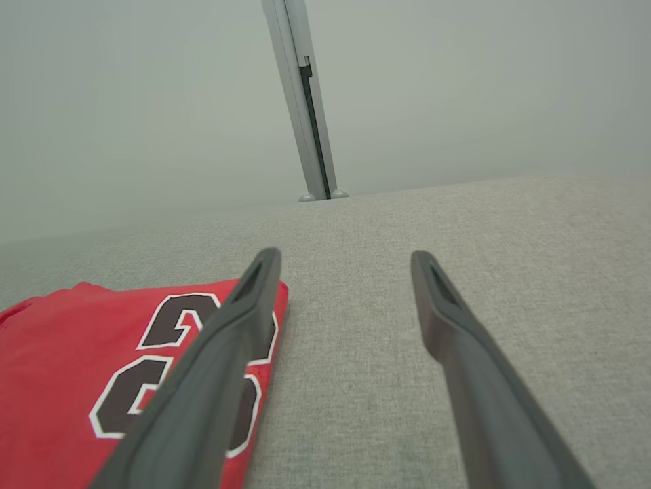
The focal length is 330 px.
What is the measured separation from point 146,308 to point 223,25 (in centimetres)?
53.6

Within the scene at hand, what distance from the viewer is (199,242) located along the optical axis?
1.192ft

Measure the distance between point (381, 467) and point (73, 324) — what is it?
0.200m

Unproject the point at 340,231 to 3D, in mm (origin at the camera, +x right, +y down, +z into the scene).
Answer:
(15, -13, 327)

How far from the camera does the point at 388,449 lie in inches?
6.13

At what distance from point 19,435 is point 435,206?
0.347 metres

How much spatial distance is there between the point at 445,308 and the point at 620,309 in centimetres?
19.1

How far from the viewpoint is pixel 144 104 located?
0.647 metres

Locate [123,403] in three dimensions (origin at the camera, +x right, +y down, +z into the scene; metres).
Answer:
(-0.097, 0.076, 0.163)

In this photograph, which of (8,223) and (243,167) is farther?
(8,223)

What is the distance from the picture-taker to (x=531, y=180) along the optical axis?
36.7 cm

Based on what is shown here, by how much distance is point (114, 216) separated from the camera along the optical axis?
805 millimetres

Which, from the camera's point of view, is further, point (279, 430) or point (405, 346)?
point (405, 346)

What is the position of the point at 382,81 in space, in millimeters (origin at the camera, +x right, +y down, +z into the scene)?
(101, -287, 573)

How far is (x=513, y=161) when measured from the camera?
0.614 metres

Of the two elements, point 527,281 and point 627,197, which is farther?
point 627,197

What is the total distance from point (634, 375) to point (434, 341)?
16.0cm

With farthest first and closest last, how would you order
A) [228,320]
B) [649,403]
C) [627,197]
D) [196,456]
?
1. [627,197]
2. [649,403]
3. [228,320]
4. [196,456]

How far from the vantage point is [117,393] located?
168mm

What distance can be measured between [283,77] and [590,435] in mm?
626

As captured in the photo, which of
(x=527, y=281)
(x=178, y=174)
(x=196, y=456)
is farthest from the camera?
(x=178, y=174)

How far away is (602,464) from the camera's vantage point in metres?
0.131

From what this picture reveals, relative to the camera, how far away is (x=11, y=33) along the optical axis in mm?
601
